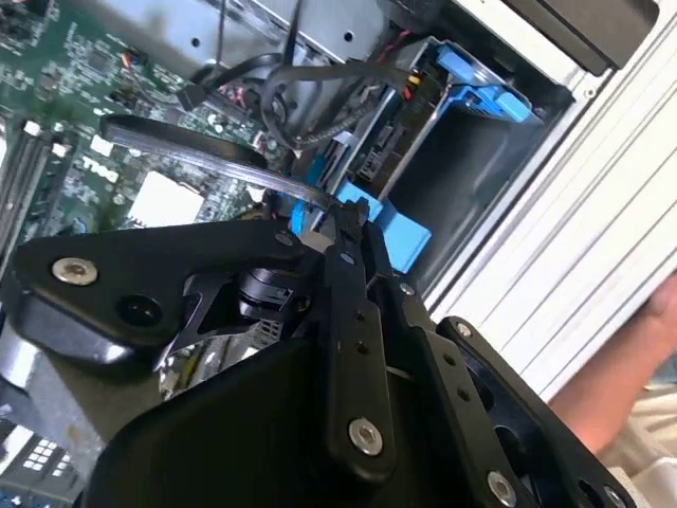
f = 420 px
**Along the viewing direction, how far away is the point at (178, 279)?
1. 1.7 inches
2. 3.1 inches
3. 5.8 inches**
2.

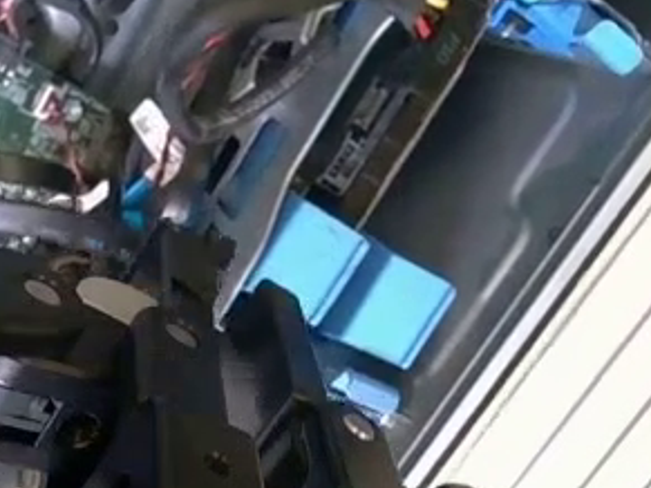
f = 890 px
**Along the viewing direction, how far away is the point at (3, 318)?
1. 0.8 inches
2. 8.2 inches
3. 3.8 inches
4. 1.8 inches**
3.

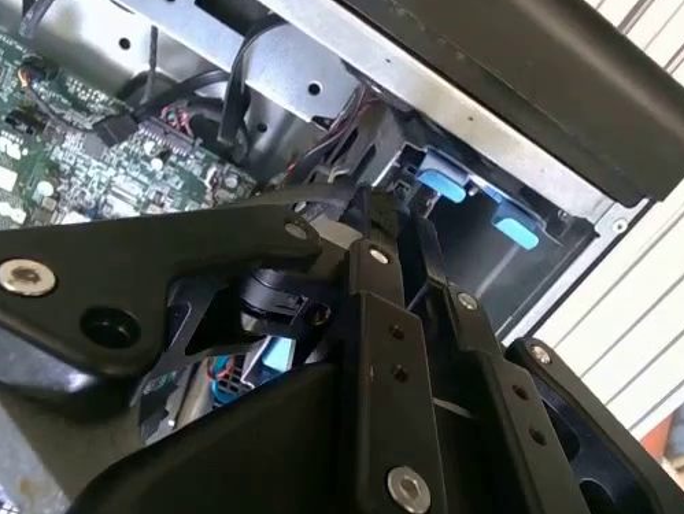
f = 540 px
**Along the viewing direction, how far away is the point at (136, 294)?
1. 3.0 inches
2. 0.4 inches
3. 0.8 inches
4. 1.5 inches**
1.

